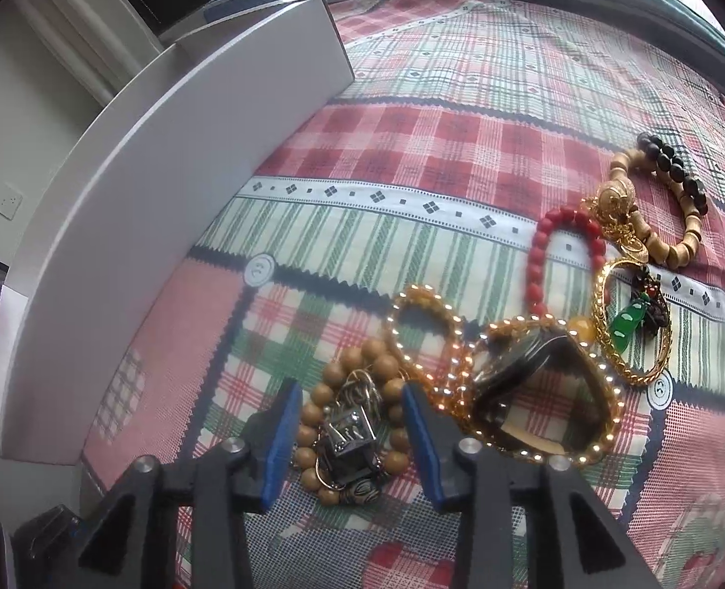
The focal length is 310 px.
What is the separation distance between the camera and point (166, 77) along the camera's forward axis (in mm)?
294

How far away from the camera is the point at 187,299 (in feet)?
0.628

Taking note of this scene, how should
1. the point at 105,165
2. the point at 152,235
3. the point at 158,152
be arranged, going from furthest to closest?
the point at 152,235 > the point at 158,152 > the point at 105,165

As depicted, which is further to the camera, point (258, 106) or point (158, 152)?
point (258, 106)

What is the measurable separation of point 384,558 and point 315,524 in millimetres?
38

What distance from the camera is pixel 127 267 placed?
169mm

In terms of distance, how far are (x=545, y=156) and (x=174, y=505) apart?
0.817 ft

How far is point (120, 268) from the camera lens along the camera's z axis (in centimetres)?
16.4

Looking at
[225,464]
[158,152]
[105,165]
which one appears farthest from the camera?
[158,152]

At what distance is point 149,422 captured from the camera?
0.164 meters

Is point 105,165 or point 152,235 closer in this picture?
point 105,165

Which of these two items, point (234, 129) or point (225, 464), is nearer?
point (225, 464)

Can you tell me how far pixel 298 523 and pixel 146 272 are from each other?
0.635 ft

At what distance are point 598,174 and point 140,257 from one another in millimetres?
318

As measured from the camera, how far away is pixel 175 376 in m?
0.171

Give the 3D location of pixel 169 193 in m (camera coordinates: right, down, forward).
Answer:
(-0.129, -0.070, 0.170)

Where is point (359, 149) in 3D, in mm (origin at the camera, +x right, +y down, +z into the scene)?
(-1, -101, 199)

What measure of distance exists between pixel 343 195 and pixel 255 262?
2.73 inches

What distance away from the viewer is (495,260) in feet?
0.482

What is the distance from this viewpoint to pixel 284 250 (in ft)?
0.596

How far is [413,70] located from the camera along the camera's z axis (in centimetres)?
22.5

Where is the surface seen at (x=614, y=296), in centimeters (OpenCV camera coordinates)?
(13.2, -0.1, 12.0)

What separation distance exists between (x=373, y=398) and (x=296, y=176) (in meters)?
0.159
